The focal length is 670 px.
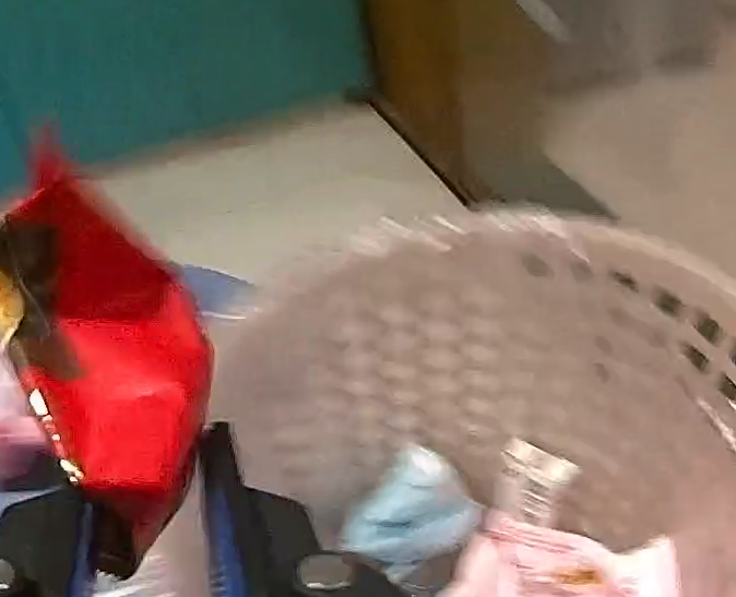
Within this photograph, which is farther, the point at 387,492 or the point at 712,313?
the point at 387,492

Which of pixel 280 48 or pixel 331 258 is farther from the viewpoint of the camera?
pixel 280 48

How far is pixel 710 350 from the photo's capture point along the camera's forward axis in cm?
27.7

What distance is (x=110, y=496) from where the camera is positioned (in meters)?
0.091

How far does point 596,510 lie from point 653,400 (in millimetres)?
84

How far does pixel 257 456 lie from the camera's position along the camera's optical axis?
0.992ft

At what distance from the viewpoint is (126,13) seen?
1.279 meters

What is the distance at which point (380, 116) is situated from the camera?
1579 mm

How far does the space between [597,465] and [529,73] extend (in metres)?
0.662

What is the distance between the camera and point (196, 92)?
143.6cm

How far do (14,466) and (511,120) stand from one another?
0.872 meters

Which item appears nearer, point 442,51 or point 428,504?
point 428,504

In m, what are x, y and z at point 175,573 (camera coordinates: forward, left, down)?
(0.198, 0.057, 0.090)

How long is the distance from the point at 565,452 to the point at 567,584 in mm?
93

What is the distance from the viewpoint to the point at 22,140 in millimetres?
1354

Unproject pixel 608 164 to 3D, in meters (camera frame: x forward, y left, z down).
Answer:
(0.762, -0.297, -0.152)

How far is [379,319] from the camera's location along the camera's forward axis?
0.340 metres

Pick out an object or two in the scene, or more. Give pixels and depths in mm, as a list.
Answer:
- red snack wrapper (108, 377): 98 mm
- blue scrap (419, 508): 356 mm
- pink-white basket (714, 355): 275 mm
